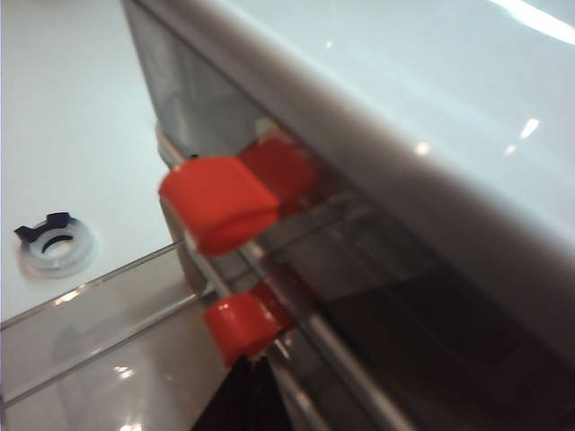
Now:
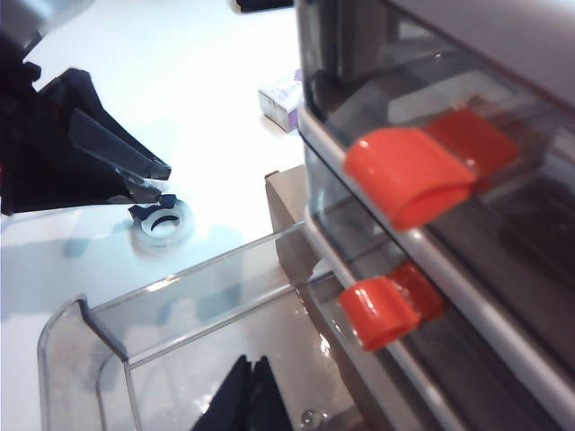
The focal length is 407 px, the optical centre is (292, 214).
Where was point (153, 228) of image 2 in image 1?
[44, 250]
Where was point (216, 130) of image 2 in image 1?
[114, 142]
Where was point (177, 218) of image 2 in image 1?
[71, 238]
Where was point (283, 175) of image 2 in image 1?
hidden
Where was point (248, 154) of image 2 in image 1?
[150, 167]
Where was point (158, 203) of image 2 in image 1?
[49, 222]
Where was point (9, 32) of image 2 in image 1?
moved
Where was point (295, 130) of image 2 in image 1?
hidden
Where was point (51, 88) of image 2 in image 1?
out of view
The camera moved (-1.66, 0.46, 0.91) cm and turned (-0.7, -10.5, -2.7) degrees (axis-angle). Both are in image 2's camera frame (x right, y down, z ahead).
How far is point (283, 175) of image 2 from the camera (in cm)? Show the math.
In image 1: hidden, so can't triangulate
Depth by eye ≈ 25.1 cm
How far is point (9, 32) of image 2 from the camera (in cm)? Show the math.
In image 1: it moved, so can't triangulate
Depth by eye ≈ 19.4 cm
